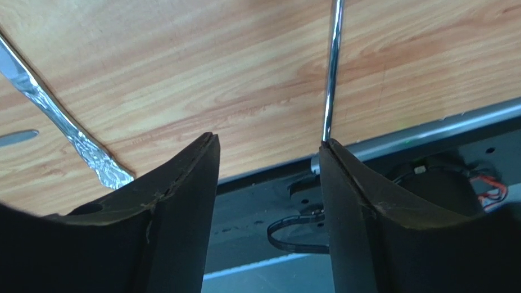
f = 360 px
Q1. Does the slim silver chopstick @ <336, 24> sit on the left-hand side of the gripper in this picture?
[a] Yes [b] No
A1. [b]

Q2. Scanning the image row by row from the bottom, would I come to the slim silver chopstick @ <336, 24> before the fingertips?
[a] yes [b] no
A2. [b]

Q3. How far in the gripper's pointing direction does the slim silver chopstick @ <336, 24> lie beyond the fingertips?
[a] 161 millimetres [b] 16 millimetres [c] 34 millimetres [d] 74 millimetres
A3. [d]

